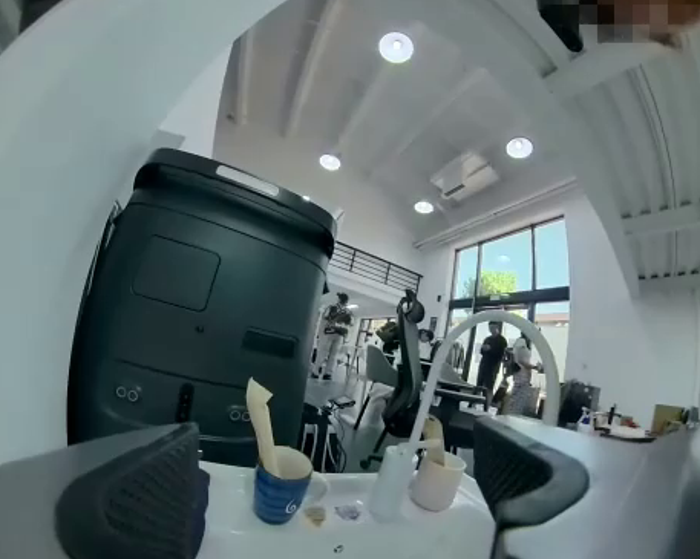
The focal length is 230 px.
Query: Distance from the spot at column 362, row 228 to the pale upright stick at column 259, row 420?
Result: 6351 mm.
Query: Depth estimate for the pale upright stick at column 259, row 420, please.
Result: 212 mm.
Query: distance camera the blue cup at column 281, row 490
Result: 197 mm.
